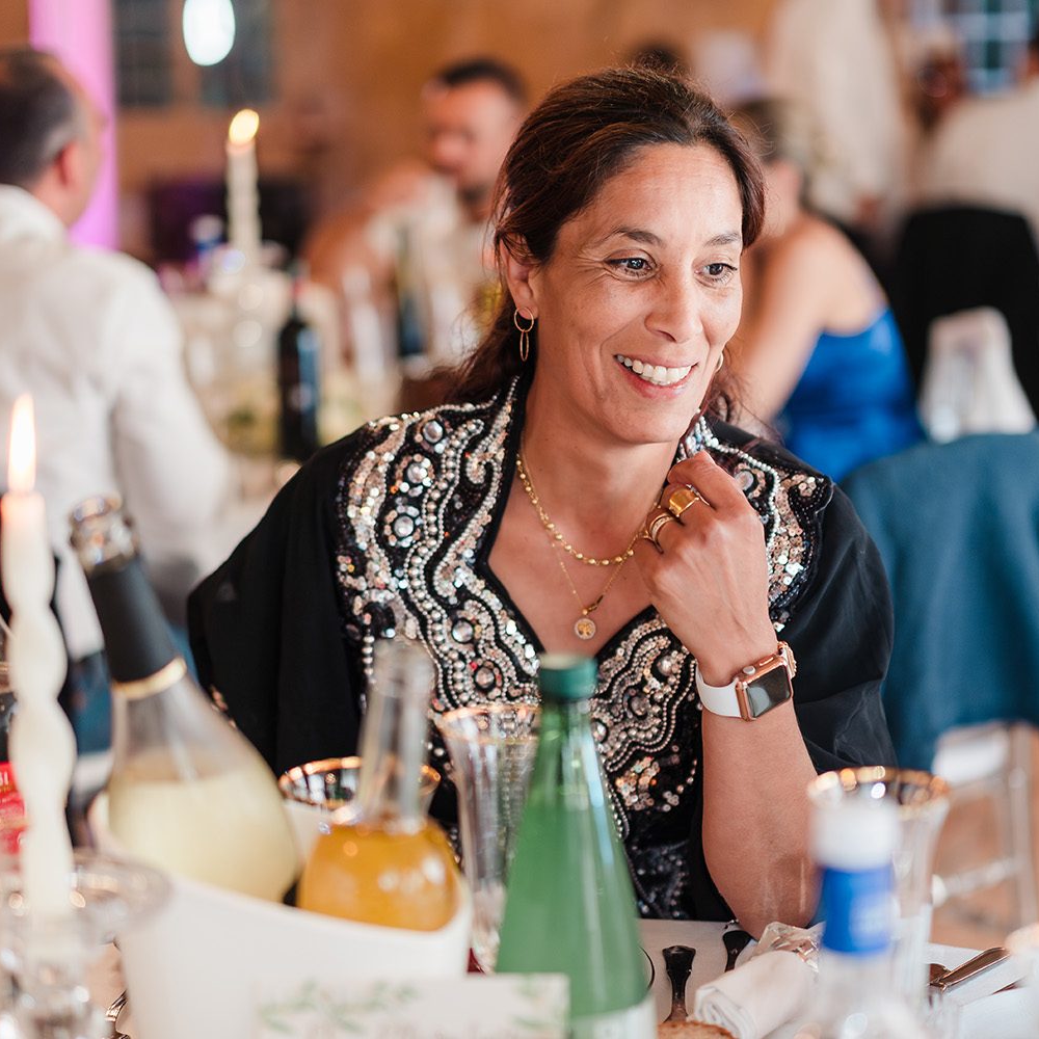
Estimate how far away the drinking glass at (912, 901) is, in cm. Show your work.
Edges: (819, 775), (922, 1007)
Actual span ≈ 12.6 cm
Span in the image = √((922 − 819)² + (1007 − 775)²) = 254 px
Focal length ≈ 1620 px
Depth = focal length × actual span / span in the image = 1620 × 12.6 / 254 = 80.4 cm
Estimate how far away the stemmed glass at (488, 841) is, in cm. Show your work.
Edges: (451, 710), (491, 971)
Actual span ≈ 14.4 cm
Span in the image = √((491 − 451)² + (971 − 710)²) = 264 px
Depth = focal length × actual span / span in the image = 1620 × 14.4 / 264 = 88.4 cm
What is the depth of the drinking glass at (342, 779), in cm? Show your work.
Edges: (278, 785), (440, 782)
Actual span ≈ 9.1 cm
Span in the image = √((440 − 278)² + (785 − 782)²) = 162 px
Depth = focal length × actual span / span in the image = 1620 × 9.1 / 162 = 91.0 cm
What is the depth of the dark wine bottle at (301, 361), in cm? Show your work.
Edges: (297, 281), (297, 463)
Actual span ≈ 33.9 cm
Span in the image = 463 − 281 = 182 px
Depth = focal length × actual span / span in the image = 1620 × 33.9 / 182 = 301.7 cm
